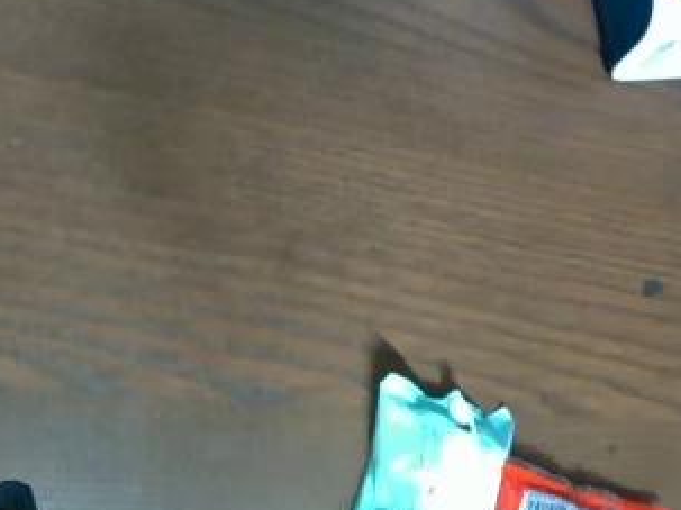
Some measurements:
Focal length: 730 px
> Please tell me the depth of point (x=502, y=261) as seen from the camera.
About 40.0 centimeters.
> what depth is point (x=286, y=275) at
About 36.7 centimeters.
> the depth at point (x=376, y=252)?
About 38.2 centimeters.
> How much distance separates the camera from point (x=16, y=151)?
About 34.3 centimeters.
